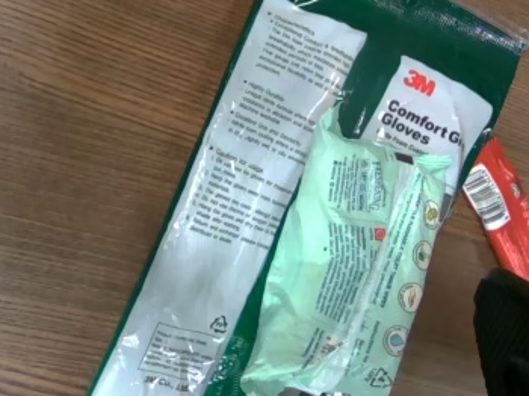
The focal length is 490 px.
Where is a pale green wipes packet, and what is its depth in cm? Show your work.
Pixel: (351, 259)
Edges: (277, 248), (422, 291)
Apparent size = √((422 − 277)² + (291 − 248)²) = 151 px
Real size ≈ 6.4 cm
Distance = focal length × real size / apparent size = 490 × 6.4 / 151 = 20.8 cm
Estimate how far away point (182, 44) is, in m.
0.232
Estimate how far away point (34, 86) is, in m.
0.221
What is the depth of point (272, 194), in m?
0.226
